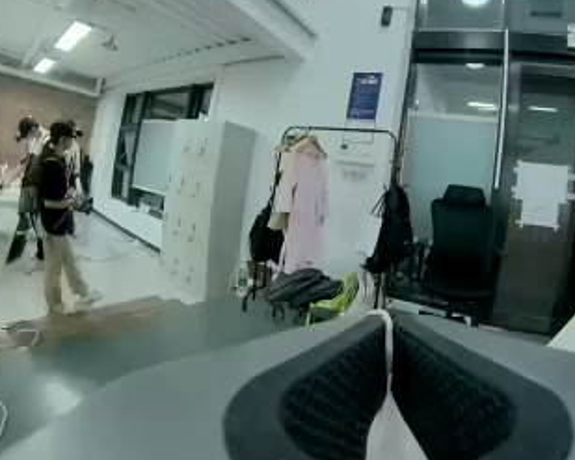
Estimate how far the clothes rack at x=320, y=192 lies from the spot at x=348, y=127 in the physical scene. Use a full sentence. The spot at x=348, y=127 and the clothes rack at x=320, y=192 sit about 0.67 m from each other.
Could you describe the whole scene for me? This is an indoor room with white walls, tall pale lockers and a rack with clothes and bags hanging on it. A black office chair stands by a glass door on the right, while people wearing dark caps or headgear stand on the left. Dark gripper fingers with a textured inner surface fill the bottom of the view.
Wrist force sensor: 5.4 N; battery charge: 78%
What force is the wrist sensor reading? 5.4 N
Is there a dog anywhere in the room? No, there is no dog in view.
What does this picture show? It shows a gripper's view of a bright room with lockers, a garment rack, an office chair and a few people off to the left.
